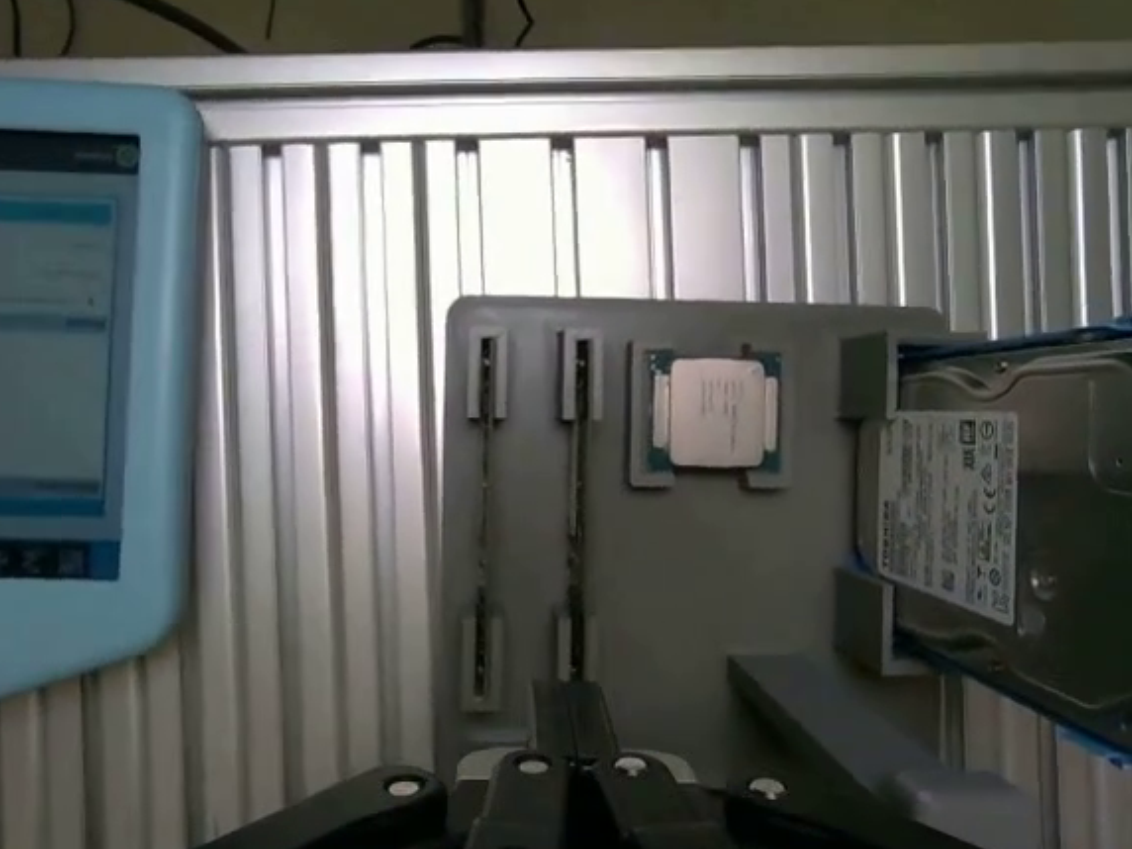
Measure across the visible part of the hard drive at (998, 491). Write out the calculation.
Actual span ≈ 10.4 cm
Endpoints: (998, 343), (998, 687)
Span in pixels = 687 - 343 = 344 px
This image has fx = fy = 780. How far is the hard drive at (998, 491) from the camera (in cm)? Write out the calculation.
Distance = focal length * actual span / span in pixels = 780 * 10.4 / 344 = 23.6 cm
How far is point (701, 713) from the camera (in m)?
0.317
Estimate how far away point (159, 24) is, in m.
1.202
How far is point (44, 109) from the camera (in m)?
0.282
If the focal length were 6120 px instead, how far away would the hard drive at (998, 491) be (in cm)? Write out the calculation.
Distance = focal length * actual span / span in pixels = 6120 * 10.4 / 344 = 185.0 cm
